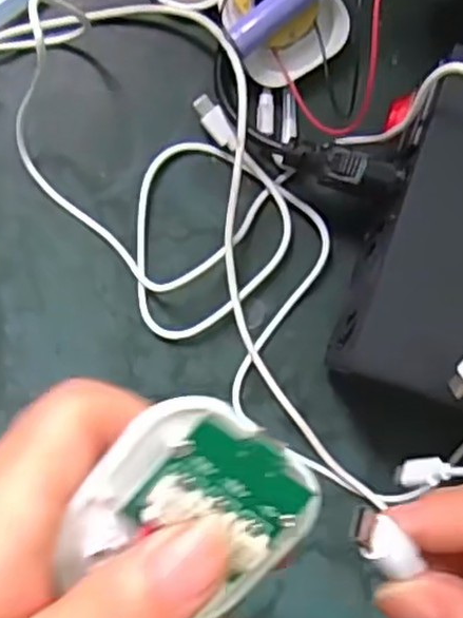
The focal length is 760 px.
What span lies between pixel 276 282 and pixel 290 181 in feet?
0.153

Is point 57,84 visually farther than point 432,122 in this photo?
Yes

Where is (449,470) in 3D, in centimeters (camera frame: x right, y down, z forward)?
(8.2, 6.1, 28.6)

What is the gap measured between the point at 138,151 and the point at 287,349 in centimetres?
11.6

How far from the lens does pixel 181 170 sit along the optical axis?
1.181 feet

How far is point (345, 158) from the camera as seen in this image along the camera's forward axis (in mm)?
322

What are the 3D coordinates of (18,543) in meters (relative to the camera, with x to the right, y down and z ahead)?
(-0.040, 0.044, 0.139)

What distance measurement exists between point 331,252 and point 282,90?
0.078 metres

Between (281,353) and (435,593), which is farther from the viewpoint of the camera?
(281,353)

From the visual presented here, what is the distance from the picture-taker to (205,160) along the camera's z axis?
36.0 cm

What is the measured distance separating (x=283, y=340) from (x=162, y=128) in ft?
0.372

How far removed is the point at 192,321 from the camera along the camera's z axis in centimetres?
35.7

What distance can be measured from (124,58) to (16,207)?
86 mm

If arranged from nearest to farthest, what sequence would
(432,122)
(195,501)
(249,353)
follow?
(195,501)
(432,122)
(249,353)

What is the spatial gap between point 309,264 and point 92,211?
10.5 centimetres

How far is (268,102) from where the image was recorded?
0.357 metres

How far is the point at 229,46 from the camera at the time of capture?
0.340 m

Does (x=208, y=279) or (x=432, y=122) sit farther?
(x=208, y=279)

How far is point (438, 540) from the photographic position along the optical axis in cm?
16.4

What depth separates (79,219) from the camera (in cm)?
35.6

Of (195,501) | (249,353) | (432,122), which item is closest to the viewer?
(195,501)

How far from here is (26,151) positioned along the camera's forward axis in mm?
351

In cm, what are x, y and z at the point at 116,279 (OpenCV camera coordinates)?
(-5.4, -1.3, 35.6)
